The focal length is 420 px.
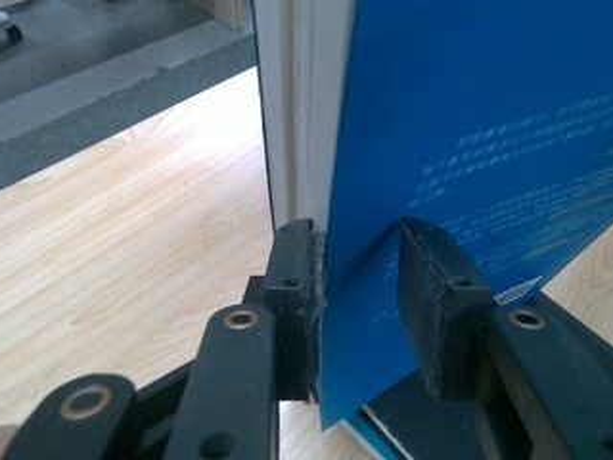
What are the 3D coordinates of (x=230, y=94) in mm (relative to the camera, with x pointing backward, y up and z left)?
(-518, 168, 94)

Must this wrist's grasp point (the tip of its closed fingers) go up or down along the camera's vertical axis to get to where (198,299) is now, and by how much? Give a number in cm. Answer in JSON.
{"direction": "down", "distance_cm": 5.1}

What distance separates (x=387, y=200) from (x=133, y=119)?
1441 millimetres

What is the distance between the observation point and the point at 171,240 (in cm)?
38.7

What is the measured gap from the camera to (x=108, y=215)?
15.85 inches

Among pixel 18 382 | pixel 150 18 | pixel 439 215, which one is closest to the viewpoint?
pixel 439 215

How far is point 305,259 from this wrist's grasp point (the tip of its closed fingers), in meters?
0.030

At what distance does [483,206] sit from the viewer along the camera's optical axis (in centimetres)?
13.1

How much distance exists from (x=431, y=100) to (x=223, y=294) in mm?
305

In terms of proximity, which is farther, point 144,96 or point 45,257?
point 144,96

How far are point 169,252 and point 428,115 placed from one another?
1.107 ft

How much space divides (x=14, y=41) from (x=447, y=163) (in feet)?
6.659

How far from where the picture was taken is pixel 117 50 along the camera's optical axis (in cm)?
159.9

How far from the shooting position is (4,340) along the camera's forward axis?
1.076 feet

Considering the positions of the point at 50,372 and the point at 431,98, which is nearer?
the point at 431,98

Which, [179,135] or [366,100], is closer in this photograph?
[366,100]

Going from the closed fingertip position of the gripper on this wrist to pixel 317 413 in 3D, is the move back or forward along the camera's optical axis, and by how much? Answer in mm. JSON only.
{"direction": "forward", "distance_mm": 188}

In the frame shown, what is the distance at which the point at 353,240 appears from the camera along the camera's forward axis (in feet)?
0.323

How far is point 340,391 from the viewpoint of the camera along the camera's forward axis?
216 mm

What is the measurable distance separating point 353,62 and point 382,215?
0.135 ft

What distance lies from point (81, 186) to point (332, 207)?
41.1 centimetres

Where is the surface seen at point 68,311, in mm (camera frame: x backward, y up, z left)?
(-343, -67, 196)

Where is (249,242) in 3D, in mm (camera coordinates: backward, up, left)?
(-387, -12, 52)

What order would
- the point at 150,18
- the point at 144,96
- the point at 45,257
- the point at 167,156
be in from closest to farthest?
the point at 45,257
the point at 167,156
the point at 144,96
the point at 150,18

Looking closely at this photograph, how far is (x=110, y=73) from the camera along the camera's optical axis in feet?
4.955

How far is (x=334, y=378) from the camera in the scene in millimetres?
195

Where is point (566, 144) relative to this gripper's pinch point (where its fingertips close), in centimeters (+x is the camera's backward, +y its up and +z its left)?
(-2.1, 3.6, -7.4)
